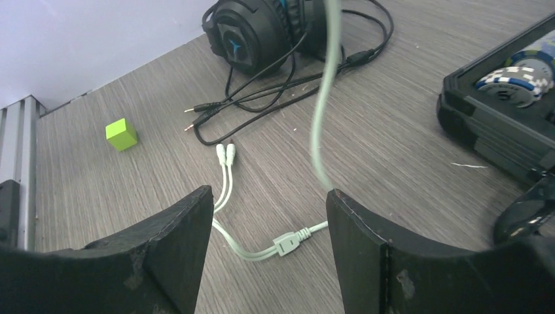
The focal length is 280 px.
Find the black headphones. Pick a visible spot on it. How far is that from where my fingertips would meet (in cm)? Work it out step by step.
Where the fingertips would meet: at (268, 194), depth ≈ 14.9 cm
Black headphones: at (253, 29), depth ≈ 29.7 cm
Forward = object depth - fingertip depth = 29.7 - 14.9 = 14.8 cm
Right of the fingertips ≈ -1.8 cm
Down from the fingertips ≈ -15.7 cm
Distance = √(forward² + right² + down²) = √(14.8² + (-1.8)² + (-15.7)²) = 21.7 cm
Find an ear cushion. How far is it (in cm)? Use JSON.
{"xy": [294, 12], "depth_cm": 30.7}
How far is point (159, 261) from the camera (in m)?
0.081
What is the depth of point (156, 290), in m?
0.080
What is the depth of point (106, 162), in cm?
33.6
